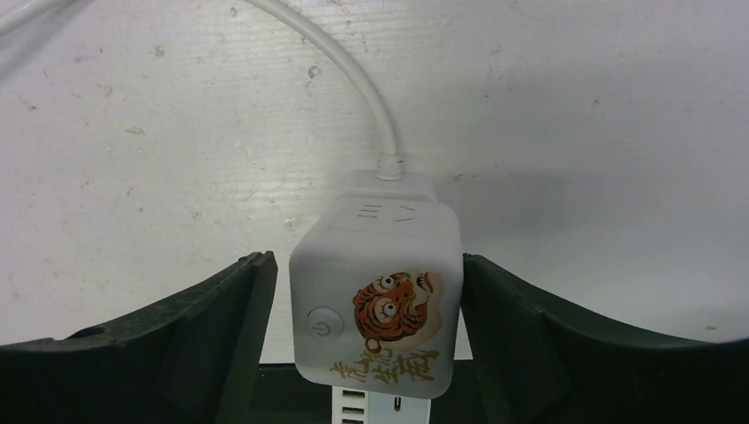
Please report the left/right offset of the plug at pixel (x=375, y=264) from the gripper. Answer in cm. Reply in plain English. It comes to 0.4 centimetres to the right.
